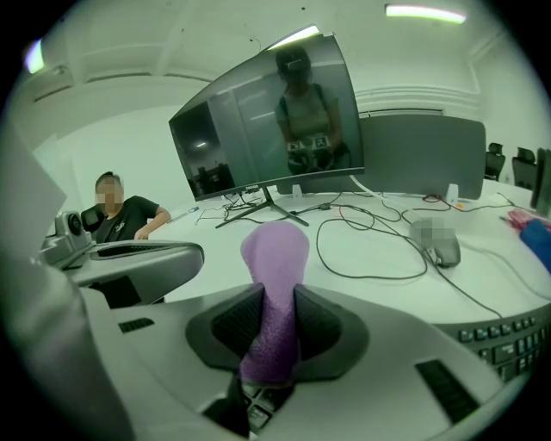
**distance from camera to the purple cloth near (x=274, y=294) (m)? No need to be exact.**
Roughly 0.10 meters.

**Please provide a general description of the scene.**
The view shows a white desk in a pale-walled room, with monitors, tangled cables, a mouse and a keyboard on it. A gripper in the foreground holds a soft purple item, and a person in a dark shirt sits to the left. The dark screen of the nearer monitor shows the reflection of a figure.

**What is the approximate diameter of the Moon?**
About 3,474 kilometres.

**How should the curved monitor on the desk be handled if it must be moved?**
It should be supported by its stand and frame, without pressing on the screen.

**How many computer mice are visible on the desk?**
One mouse.

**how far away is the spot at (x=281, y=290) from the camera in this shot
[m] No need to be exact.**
0.10 meters or so.

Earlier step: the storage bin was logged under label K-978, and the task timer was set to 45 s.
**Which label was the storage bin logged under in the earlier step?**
The storage bin was logged under label K-978.

